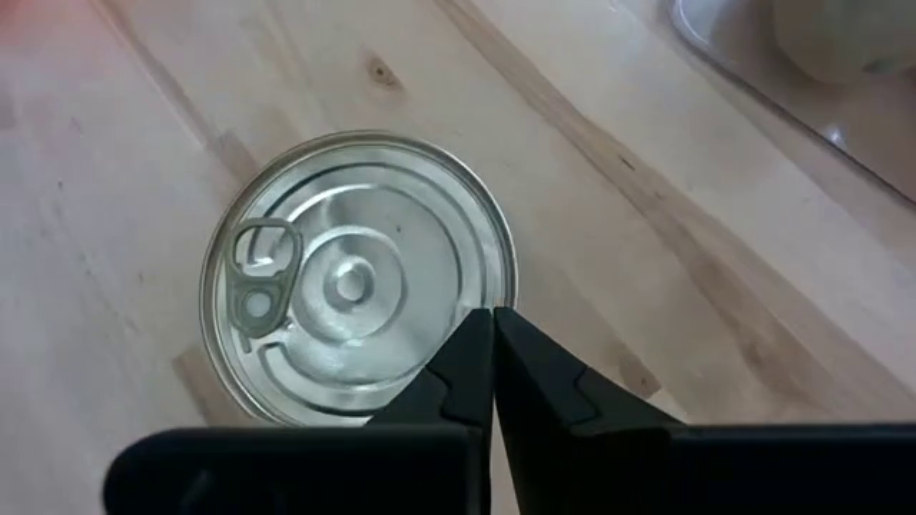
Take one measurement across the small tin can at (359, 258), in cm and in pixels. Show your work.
True span ≈ 8.6 cm
Endpoints: (218, 370), (470, 172)
Apparent span = √((470 - 218)² + (370 - 172)²) = 320 px
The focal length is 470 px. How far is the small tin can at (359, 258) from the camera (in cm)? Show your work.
Distance = focal length × true span / apparent span = 470 × 8.6 / 320 = 12.6 cm
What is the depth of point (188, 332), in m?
0.169
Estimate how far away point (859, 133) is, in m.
0.161
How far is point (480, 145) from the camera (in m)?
0.175
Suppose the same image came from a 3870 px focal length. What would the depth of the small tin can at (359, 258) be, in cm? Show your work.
Distance = focal length × true span / apparent span = 3870 × 8.6 / 320 = 104.0 cm
